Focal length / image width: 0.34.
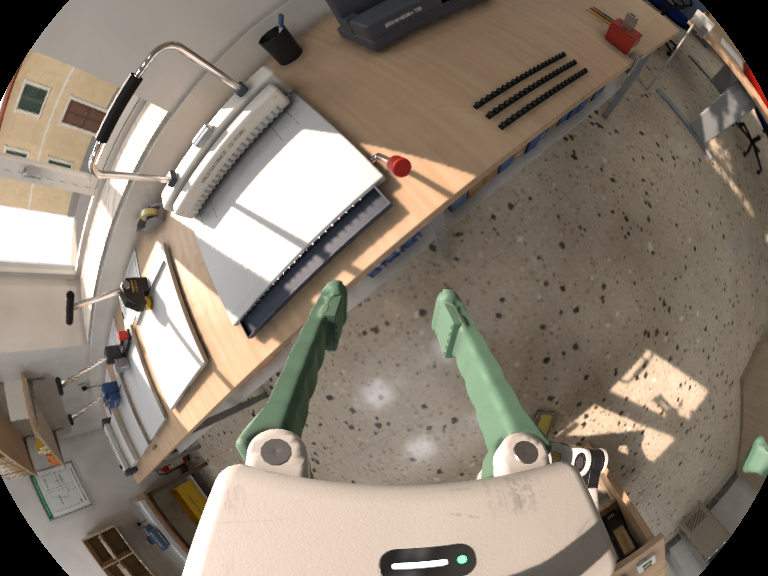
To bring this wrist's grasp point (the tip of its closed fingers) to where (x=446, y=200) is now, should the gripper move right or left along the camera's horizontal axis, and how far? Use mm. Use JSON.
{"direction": "right", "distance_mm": 84}

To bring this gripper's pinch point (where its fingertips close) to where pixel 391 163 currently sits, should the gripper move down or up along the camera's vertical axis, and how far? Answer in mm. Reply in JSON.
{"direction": "up", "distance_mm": 157}

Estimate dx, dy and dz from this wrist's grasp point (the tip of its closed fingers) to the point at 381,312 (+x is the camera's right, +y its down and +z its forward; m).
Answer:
(-0.016, 0.099, 1.003)

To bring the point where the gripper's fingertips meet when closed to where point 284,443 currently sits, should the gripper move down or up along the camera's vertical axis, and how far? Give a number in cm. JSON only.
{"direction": "down", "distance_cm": 3.1}

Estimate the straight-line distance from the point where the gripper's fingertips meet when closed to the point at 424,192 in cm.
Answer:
23.9

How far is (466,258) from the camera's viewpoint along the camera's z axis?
1.078 meters

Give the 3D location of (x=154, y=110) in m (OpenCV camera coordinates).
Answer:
(-0.751, -0.581, 0.451)

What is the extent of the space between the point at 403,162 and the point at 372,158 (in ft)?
0.337

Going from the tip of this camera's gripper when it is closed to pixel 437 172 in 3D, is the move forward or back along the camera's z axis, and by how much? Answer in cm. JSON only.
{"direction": "forward", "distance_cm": 17.1}

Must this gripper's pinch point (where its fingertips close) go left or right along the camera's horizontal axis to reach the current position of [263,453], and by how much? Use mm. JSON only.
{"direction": "left", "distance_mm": 39}

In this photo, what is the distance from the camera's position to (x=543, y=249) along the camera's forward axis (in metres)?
0.981

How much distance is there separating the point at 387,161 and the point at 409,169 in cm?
3.1

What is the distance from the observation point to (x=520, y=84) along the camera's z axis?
0.305 meters

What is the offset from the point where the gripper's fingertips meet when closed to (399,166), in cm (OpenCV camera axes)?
(1.3, -15.2, 9.4)

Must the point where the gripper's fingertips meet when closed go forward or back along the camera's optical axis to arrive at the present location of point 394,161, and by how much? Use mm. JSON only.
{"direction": "forward", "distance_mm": 91}

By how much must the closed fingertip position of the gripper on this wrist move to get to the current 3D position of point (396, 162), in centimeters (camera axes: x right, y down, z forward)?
(0.9, -15.5, 9.0)

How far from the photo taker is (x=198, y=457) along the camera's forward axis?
1.668 metres

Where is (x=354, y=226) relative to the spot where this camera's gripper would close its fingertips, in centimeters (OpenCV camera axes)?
(-4.9, -10.5, 19.6)

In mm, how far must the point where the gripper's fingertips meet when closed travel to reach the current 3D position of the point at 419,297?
969
